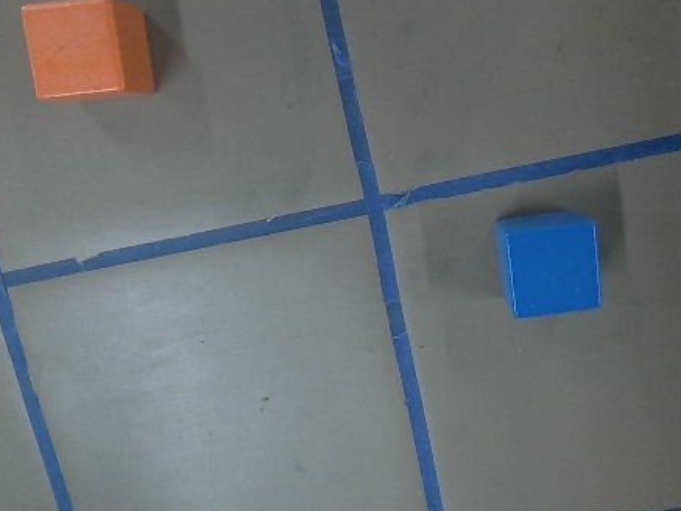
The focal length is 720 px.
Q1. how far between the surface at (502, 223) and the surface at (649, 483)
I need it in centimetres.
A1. 20.0

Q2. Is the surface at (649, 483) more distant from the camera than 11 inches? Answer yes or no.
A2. Yes

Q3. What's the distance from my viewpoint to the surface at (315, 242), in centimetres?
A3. 44.7

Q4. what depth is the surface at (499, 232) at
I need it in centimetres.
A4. 41.4

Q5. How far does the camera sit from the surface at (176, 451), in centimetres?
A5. 48.2

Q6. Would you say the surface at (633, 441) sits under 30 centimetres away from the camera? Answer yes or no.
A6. No

